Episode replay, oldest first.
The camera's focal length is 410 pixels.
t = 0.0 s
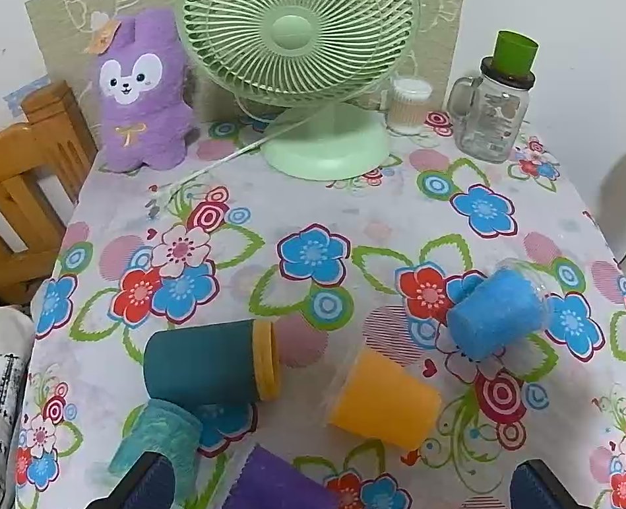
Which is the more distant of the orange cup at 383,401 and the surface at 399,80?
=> The surface at 399,80.
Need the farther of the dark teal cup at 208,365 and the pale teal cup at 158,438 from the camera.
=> The dark teal cup.
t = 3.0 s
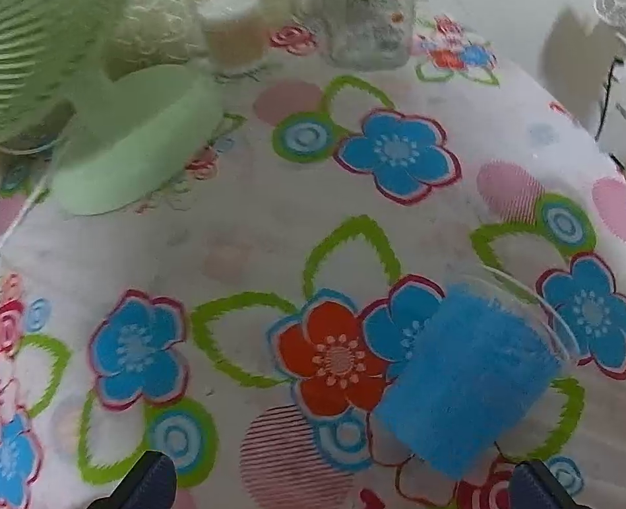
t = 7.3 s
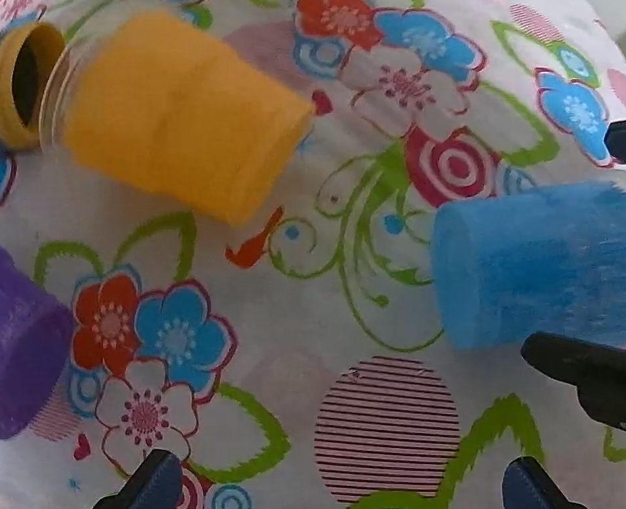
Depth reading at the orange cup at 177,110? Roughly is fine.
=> 12 cm.
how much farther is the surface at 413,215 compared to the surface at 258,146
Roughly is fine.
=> 5 cm.
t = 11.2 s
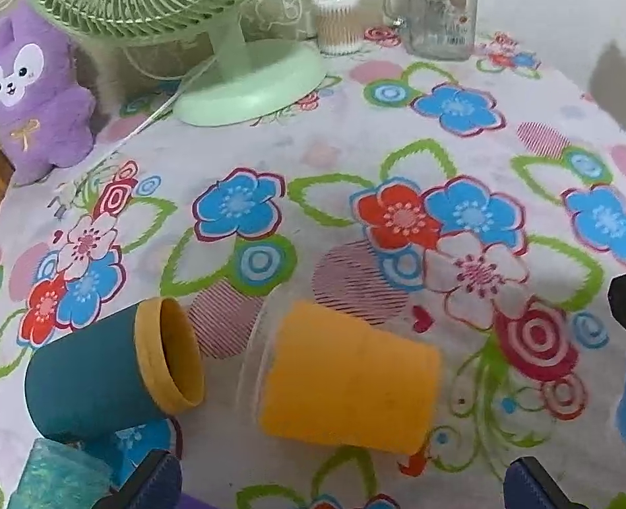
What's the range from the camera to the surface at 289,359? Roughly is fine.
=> 16 cm.
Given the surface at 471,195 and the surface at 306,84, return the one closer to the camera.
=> The surface at 471,195.
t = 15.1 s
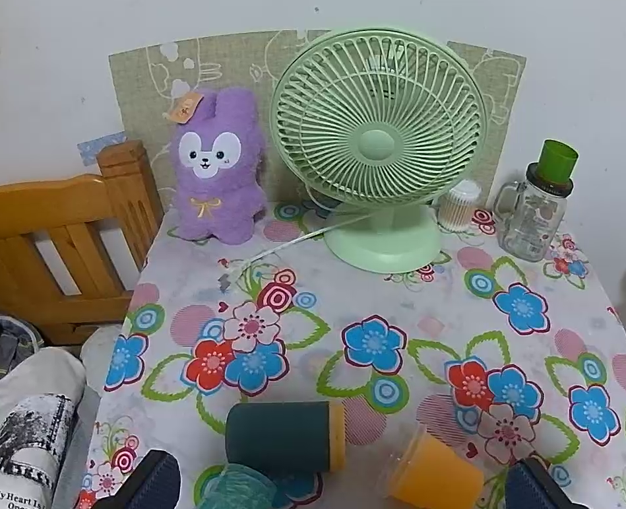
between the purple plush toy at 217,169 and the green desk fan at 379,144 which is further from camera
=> The purple plush toy.
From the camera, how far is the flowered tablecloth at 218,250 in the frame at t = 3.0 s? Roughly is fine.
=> 26 cm.
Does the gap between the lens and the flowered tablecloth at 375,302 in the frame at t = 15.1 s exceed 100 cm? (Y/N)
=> N.
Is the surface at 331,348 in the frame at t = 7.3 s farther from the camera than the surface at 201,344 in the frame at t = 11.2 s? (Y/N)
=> N.
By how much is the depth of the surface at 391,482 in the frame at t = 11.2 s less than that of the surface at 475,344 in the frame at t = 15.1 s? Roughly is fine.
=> 28 cm.
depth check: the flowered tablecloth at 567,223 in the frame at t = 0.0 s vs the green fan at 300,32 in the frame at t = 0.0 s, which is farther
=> The flowered tablecloth.
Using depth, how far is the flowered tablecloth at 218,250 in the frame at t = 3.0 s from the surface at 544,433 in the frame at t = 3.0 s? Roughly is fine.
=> 23 cm.
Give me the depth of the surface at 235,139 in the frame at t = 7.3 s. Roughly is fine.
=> 12 cm.
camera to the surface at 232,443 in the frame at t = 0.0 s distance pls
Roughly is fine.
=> 30 cm.
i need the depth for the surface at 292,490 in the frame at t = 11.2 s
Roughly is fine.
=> 18 cm.
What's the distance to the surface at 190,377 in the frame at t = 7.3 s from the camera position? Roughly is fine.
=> 14 cm.
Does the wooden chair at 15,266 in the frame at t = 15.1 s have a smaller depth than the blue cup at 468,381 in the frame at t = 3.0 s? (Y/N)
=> N.
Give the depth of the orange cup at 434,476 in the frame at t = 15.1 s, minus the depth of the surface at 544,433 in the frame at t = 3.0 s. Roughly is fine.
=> 11 cm.
